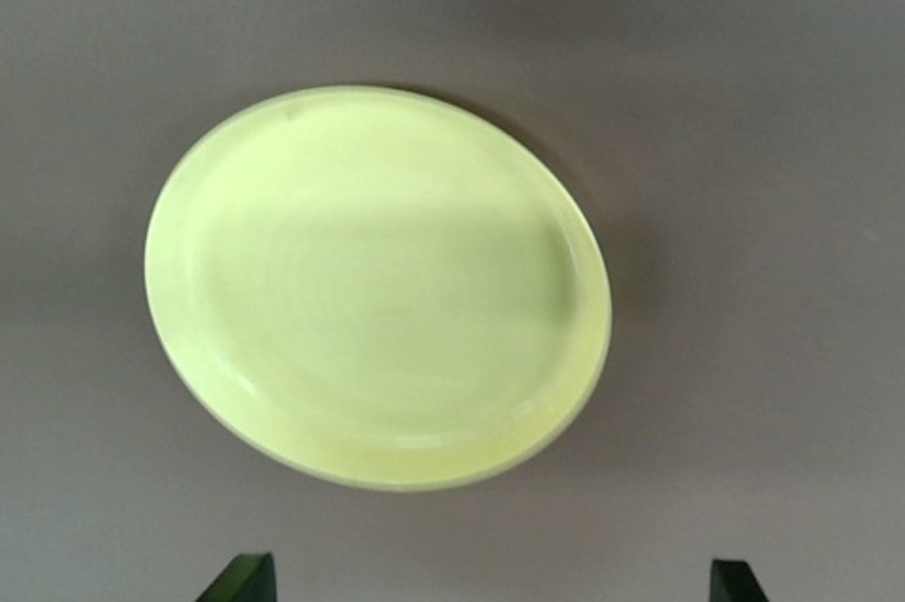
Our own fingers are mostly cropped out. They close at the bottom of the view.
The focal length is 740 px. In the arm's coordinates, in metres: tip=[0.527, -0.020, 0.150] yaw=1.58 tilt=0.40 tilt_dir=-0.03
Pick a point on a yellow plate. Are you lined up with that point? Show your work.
Yellow plate: at (380, 294)
Where the gripper would land: (521, 264)
Error right in the picture: about -0.059 m
Error up in the picture: about -0.014 m
Picture right, in the arm's axes = (cos(yaw), sin(yaw)) = (cos(1.58), sin(1.58)) = (-0.009, 1.000)
Picture up, in the arm's axes = (-sin(yaw), cos(yaw)) = (-1.000, -0.009)
Move = error right * picture right + error up * picture up = -0.059 * (-0.009, 1.000) + (-0.014) * (-1.000, -0.009) = (0.015, -0.059) m
Target = tip + move = (0.527, -0.020) + (0.015, -0.059) = (0.542, -0.079) m
Distance to move = sqrt(0.015^2 + (-0.059)^2) = 0.061 m
Lined up (within 0.02 m)? 0.061 >= 0.02, so no
